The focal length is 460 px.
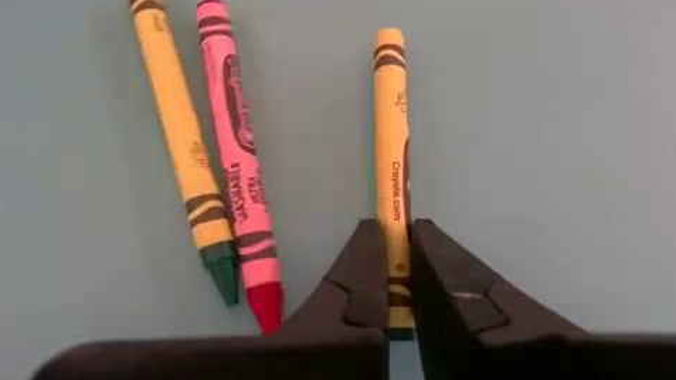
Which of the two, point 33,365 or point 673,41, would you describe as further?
point 673,41

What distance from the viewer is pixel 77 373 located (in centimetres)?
3.5

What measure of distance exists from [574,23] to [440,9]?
49 millimetres

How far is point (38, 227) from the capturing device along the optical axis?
0.10 meters

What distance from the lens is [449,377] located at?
7.2cm

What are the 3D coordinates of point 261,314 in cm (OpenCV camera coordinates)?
(-1.7, 2.7, 10.1)

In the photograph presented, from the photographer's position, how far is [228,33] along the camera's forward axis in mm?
122

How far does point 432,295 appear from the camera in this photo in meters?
0.08

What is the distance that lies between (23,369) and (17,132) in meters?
0.05

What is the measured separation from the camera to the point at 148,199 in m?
0.11

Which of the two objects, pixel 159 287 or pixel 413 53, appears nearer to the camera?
pixel 159 287

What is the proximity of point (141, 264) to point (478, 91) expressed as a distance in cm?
10.3

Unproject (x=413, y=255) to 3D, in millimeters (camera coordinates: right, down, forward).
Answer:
(15, 13, 92)

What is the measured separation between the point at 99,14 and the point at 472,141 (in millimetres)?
109

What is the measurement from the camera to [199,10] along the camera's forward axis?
12.2 cm

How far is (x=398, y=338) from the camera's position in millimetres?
102

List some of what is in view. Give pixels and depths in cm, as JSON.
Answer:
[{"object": "red crayon", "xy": [238, 143], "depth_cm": 11.1}]

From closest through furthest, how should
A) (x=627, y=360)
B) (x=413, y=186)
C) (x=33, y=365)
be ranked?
1. (x=627, y=360)
2. (x=33, y=365)
3. (x=413, y=186)
